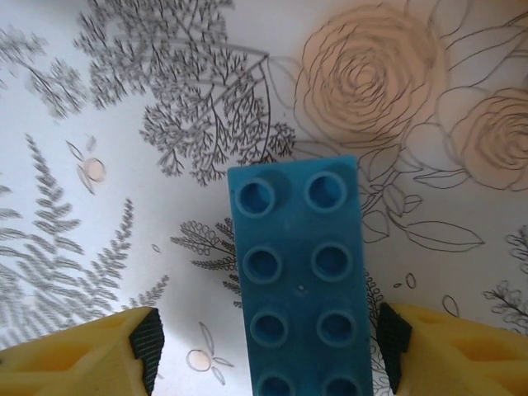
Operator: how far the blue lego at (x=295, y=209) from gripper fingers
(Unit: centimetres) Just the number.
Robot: 3.7
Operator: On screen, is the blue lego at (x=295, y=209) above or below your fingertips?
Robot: above
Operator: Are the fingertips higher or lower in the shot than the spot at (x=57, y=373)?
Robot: higher
